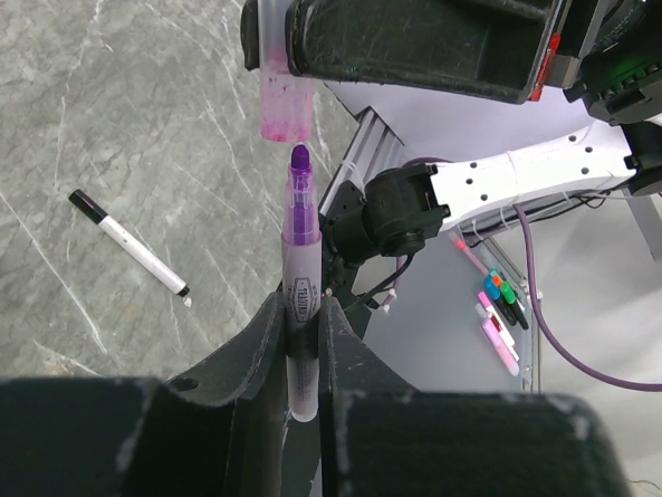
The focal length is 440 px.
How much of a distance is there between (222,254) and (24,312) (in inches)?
6.94

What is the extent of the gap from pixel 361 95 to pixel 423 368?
0.44m

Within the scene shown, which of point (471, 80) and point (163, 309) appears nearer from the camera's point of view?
point (471, 80)

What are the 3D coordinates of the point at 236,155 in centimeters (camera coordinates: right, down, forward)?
(-10.7, -10.4, 49.2)

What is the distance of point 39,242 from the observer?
1.059ft

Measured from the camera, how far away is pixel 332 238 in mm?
529

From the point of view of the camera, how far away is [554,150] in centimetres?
43.4

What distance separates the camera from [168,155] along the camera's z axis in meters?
0.43

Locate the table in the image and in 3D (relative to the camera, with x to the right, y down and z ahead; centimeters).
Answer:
(69, 116), at (-22.7, -11.4, 37.4)

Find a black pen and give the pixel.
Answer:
[131,242]

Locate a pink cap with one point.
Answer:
(274,99)

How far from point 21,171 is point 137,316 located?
14.3cm

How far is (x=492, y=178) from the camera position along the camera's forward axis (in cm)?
44.1

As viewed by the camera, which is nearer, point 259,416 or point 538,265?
point 259,416

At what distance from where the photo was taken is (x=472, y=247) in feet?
2.64

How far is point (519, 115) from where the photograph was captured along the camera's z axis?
0.67 metres

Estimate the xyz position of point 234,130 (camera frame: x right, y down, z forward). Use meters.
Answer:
(-0.111, -0.137, 0.504)

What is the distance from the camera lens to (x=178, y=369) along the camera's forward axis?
0.36 m

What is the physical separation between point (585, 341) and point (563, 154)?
815 millimetres

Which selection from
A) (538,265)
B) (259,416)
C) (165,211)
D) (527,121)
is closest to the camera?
(259,416)

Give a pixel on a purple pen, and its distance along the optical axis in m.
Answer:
[299,257], 0.116 m
